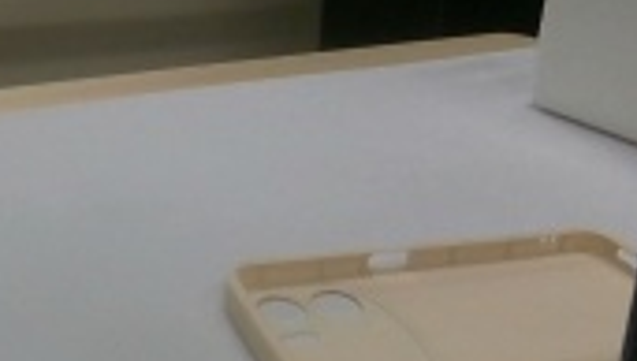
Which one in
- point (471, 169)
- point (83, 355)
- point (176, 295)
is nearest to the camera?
point (83, 355)

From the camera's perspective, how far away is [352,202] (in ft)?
1.233

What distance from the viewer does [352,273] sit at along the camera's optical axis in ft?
1.020

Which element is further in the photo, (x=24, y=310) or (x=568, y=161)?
(x=568, y=161)

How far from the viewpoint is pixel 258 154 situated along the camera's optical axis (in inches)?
16.17

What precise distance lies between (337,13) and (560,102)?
1.053 meters

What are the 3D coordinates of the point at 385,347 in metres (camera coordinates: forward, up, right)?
(0.275, -0.056, 0.021)

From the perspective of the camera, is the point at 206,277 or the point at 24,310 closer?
the point at 24,310

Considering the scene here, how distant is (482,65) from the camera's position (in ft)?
1.988

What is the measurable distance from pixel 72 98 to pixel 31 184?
17.2cm

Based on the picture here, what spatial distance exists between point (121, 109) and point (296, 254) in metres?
0.166

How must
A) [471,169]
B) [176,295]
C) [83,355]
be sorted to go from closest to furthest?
[83,355] → [176,295] → [471,169]

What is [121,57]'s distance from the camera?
168.8cm

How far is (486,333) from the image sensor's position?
0.292m

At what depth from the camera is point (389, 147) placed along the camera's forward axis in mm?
445

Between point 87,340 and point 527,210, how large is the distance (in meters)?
0.223

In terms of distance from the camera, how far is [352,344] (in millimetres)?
273

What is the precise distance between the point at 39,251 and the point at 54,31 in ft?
4.503

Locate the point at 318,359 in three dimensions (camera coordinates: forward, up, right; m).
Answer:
(0.263, -0.058, -0.001)

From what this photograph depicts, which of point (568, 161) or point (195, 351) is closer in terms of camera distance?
point (195, 351)

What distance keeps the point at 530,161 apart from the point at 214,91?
180mm

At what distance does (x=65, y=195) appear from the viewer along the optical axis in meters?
0.342

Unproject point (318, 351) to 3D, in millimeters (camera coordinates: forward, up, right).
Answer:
(267, -56, -1)
